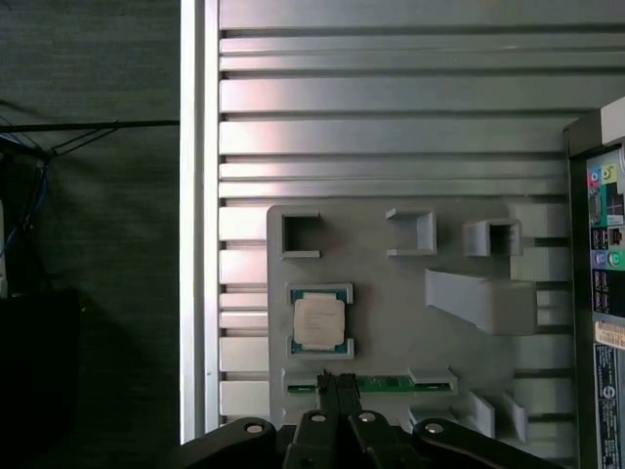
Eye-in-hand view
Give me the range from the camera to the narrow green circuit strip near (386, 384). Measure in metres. Its depth is about 0.330 meters.
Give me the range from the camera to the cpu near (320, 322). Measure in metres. Its depth is about 0.332 meters.
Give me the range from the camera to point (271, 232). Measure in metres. Its depth is about 0.351 meters.
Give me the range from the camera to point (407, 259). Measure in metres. Its depth is about 0.347 meters.
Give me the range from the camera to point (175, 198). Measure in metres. Its depth is about 1.216 meters.
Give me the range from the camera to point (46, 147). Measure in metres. Its depth is about 1.152 meters.
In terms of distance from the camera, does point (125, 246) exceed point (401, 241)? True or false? True.
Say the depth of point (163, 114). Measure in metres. 1.234 meters from the camera.
